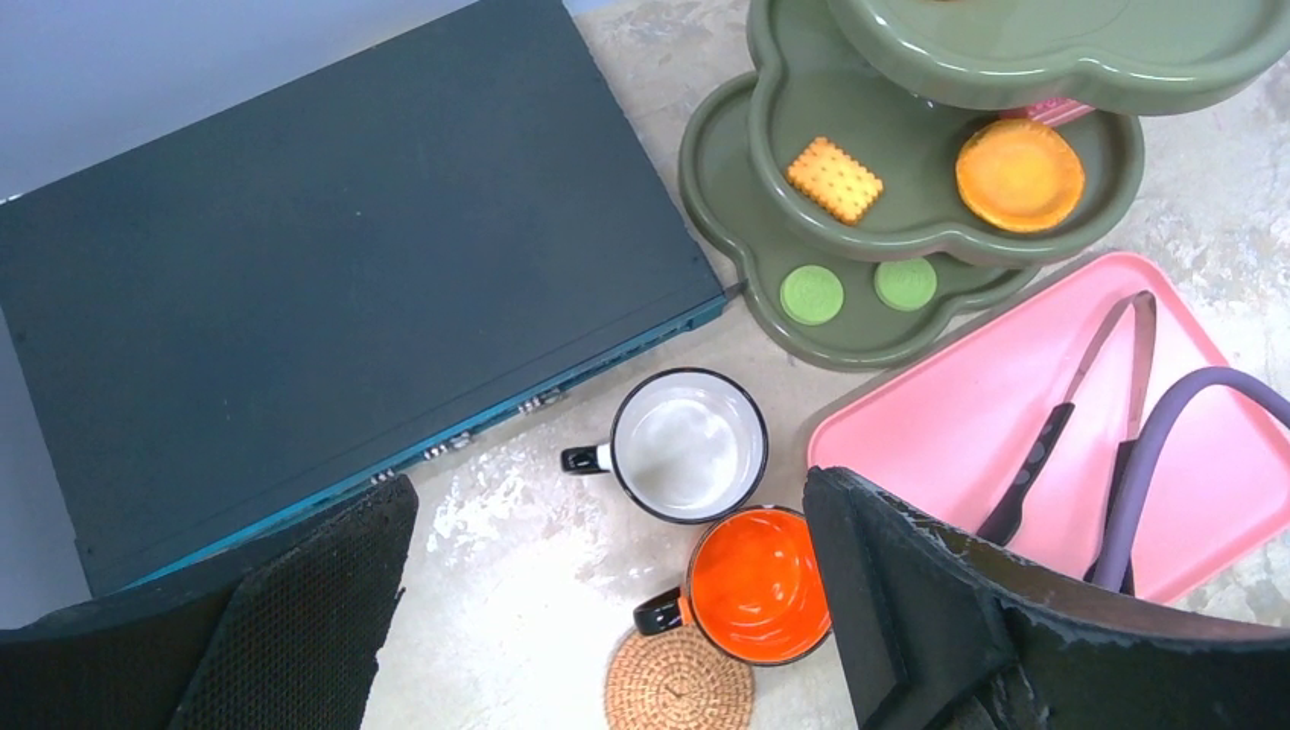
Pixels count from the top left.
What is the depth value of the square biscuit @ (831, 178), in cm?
35.0 cm

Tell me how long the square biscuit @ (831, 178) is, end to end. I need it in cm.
4.7 cm

